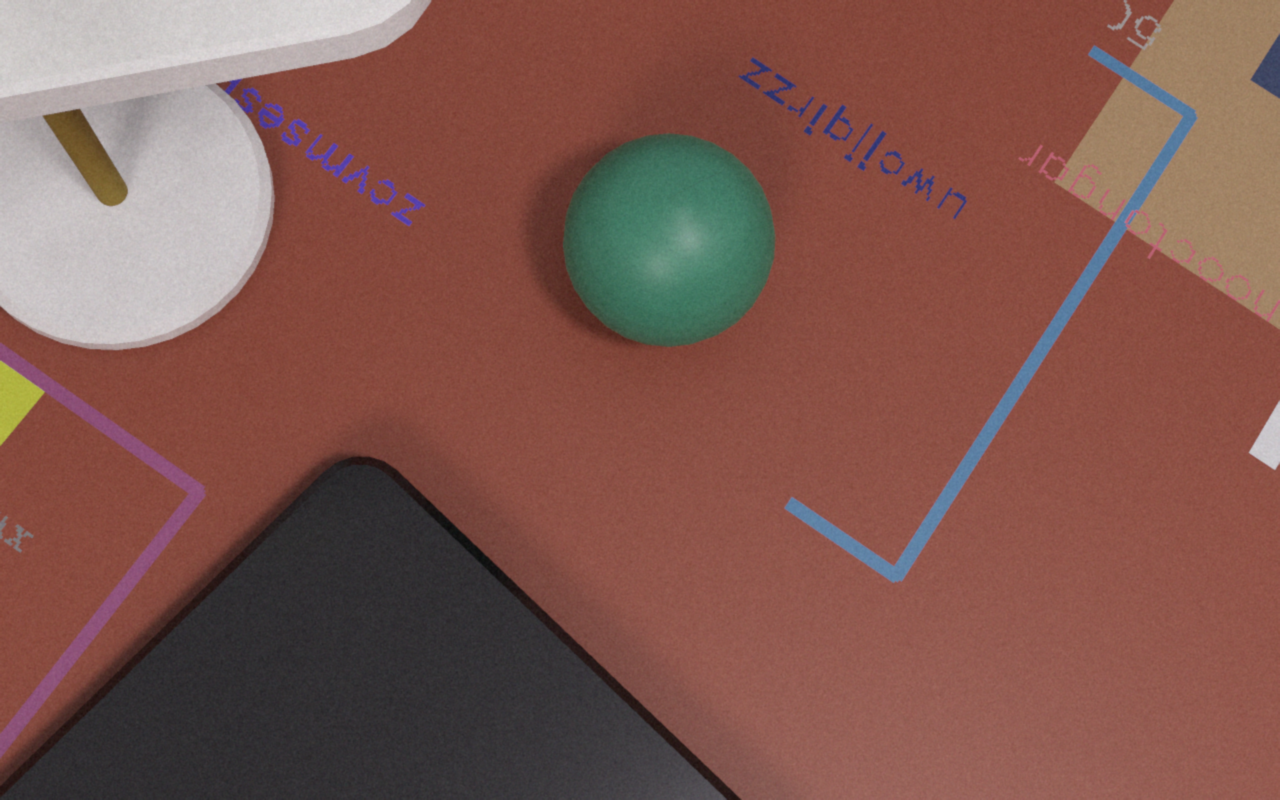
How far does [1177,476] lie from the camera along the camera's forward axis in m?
0.32

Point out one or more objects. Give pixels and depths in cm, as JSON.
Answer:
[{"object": "ball", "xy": [669, 240], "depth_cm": 28.5}]

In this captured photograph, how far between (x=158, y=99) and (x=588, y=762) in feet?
0.50

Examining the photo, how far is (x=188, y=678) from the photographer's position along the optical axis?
28.6cm

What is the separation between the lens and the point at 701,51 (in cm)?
33.7

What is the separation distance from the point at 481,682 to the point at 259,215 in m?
0.10

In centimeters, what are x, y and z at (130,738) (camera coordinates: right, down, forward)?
(-8.9, 5.9, 28.3)

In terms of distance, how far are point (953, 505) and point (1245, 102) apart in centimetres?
11.0

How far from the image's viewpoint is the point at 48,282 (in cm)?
30.6

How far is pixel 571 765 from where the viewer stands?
0.944 feet

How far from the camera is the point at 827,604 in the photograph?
311mm

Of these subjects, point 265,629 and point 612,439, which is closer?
point 265,629

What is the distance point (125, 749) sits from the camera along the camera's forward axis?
28.3 cm

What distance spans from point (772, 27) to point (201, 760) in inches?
7.25

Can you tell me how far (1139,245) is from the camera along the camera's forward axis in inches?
13.15

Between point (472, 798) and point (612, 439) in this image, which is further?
point (612, 439)

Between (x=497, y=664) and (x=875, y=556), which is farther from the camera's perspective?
(x=875, y=556)

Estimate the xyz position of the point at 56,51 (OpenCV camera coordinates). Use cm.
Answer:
(-6.5, -3.9, 18.1)
